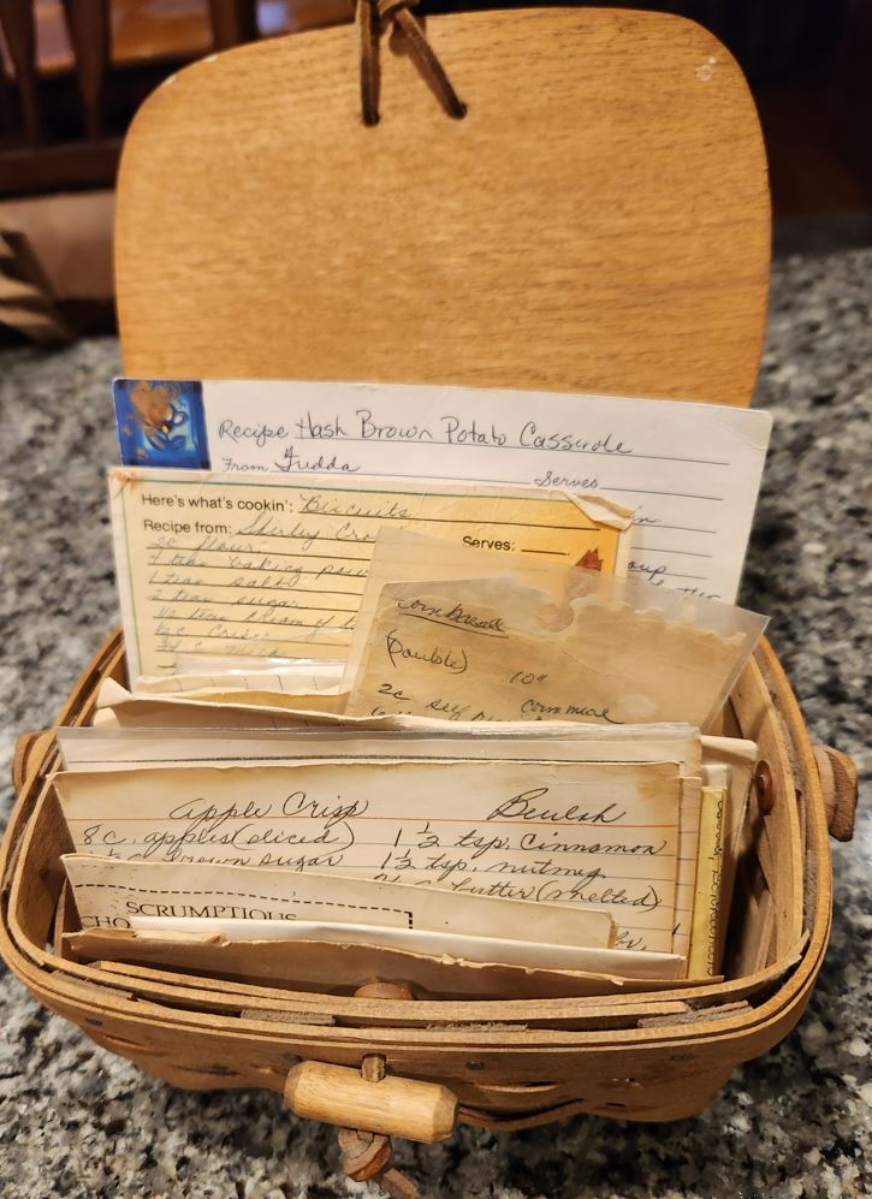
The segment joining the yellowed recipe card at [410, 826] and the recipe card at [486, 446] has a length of 9 centimetres.
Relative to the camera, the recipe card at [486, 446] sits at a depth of 31 centimetres.
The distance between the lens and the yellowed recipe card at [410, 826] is 27 centimetres.
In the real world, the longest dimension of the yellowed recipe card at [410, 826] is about 13 centimetres.
